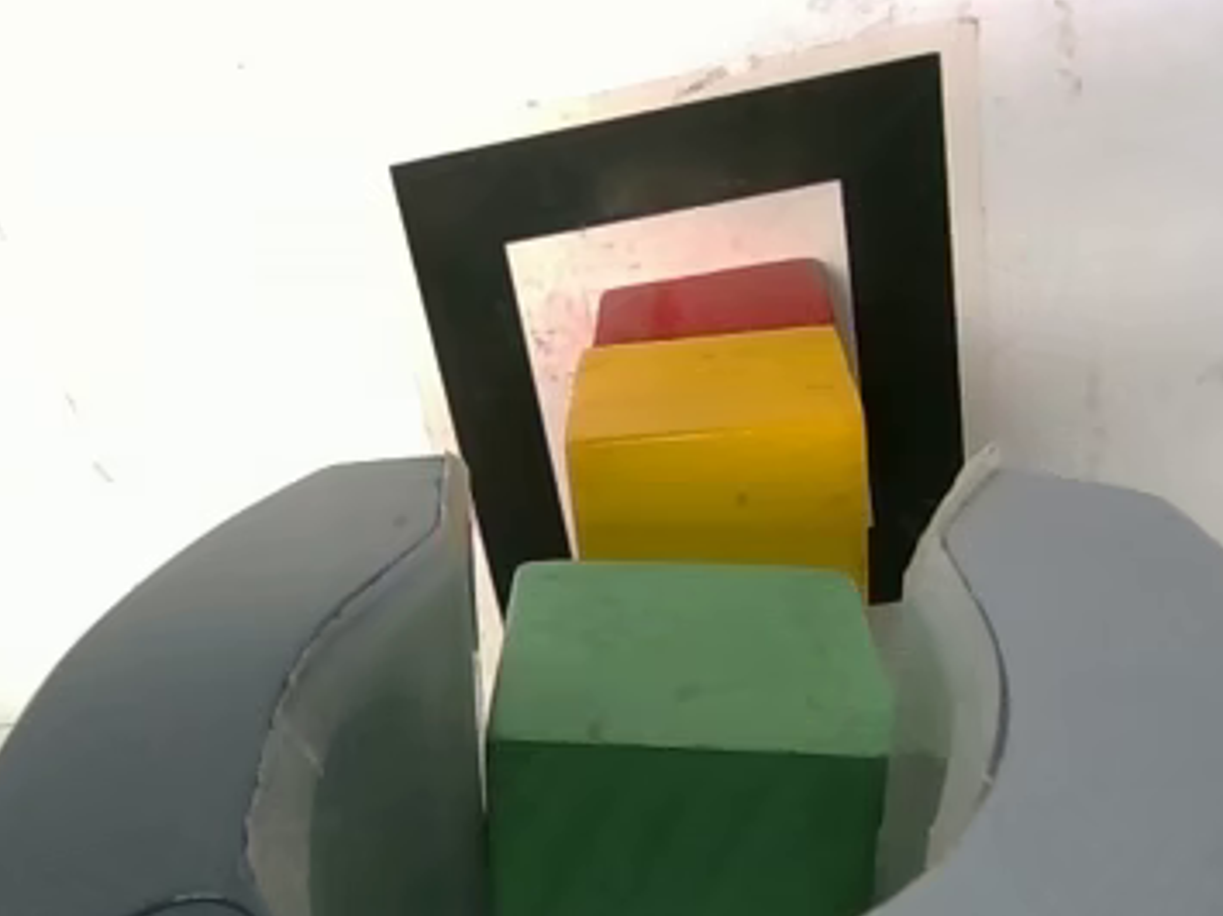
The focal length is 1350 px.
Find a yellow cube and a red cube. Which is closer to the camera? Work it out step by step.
Yellow cube: pixel (721, 449), depth ≈ 18.2 cm
Red cube: pixel (721, 304), depth ≈ 23.8 cm
Comparison: 18.2 < 23.8
Closer: yellow cube
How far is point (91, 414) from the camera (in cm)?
28.0
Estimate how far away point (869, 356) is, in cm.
25.2
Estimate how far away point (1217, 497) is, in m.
0.26
